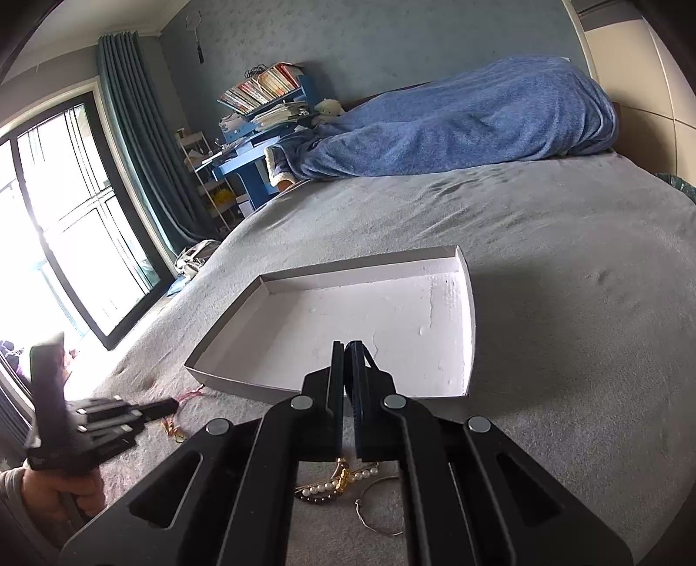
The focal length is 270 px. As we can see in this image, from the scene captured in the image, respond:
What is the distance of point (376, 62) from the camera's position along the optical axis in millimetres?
1234

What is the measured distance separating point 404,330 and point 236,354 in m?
0.21

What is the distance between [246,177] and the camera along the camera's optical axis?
1.83 metres

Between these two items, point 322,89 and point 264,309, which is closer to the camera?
point 264,309

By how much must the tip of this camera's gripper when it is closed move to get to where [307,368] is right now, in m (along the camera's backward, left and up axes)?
(-0.127, 0.038, -0.045)

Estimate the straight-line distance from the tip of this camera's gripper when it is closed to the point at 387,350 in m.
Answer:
0.12

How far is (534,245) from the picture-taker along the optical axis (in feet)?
0.96

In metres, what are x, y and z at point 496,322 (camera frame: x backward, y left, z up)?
(-0.222, -0.142, -0.035)

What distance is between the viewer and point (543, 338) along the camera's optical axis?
0.605 feet

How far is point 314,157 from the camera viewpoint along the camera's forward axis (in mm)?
985

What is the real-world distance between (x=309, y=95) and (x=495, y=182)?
4.694 ft

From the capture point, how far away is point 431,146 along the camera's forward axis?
0.77 meters

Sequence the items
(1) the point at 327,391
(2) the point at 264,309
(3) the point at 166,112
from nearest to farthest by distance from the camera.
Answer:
(1) the point at 327,391
(2) the point at 264,309
(3) the point at 166,112

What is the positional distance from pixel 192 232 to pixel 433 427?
2.19 metres

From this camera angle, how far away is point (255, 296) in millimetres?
388

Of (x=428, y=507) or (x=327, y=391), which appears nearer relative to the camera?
(x=428, y=507)

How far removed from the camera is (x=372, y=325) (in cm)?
27.6

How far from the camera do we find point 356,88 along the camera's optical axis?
1385 millimetres

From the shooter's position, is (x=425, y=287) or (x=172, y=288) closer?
(x=425, y=287)

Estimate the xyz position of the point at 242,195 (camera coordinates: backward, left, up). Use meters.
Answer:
(-1.953, 0.822, 0.719)

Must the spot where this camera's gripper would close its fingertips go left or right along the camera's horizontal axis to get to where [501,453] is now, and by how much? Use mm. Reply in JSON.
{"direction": "right", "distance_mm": 42}

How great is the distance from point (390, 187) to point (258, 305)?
0.52m

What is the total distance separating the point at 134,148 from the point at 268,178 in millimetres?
1150

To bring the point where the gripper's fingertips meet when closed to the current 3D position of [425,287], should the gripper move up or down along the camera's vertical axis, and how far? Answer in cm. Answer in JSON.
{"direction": "up", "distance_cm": 3.5}

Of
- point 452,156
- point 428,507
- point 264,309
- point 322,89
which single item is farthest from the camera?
point 322,89

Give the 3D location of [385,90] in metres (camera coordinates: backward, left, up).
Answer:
(-1.345, -0.255, 1.227)

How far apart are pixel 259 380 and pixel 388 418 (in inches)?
8.74
